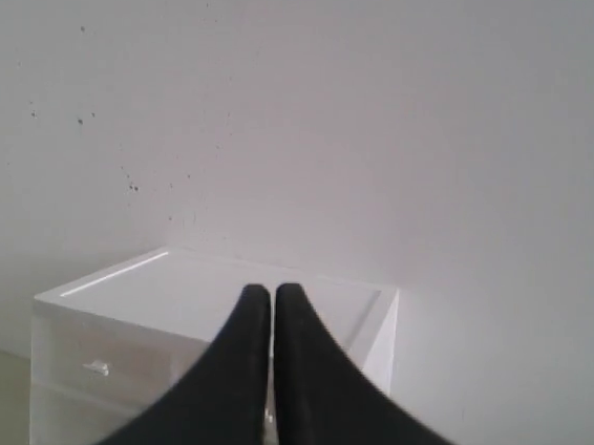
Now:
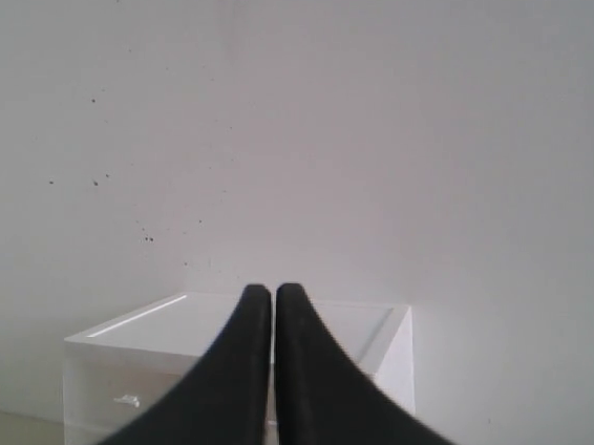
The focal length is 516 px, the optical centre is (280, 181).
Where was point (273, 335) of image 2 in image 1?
on the gripper
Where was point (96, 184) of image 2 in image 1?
[80, 122]
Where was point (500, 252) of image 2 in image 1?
[501, 246]
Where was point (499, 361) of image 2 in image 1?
[483, 353]
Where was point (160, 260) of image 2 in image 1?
[142, 212]
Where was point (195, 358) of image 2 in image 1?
[171, 335]
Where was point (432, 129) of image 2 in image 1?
[449, 108]
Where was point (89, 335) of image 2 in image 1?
[62, 293]
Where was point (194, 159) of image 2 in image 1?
[187, 109]
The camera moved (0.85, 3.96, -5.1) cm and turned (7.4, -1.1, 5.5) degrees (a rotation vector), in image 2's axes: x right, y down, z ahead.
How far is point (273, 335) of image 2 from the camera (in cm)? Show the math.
Match in image 1: it moves with the camera, so can't triangulate
Depth by eye ≈ 9.7 cm
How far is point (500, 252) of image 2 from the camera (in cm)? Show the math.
Match in image 1: (501, 246)
Lens distortion: small
Without the rotation = (501, 246) rotated by (-7.4, 1.1, -5.5) degrees = (527, 293)
Parallax in y = 293 − 252 = 41 px
Pixels from centre = 293 − 181 = 112 px
Depth = (focal length × move down − pixels from centre × move ahead) / parallax = (516 × 3.96 − 112 × (-5.1)) / 41 = (2043.36 − (-571.2)) / 41 = 2614.56 / 41 = 63.8 cm
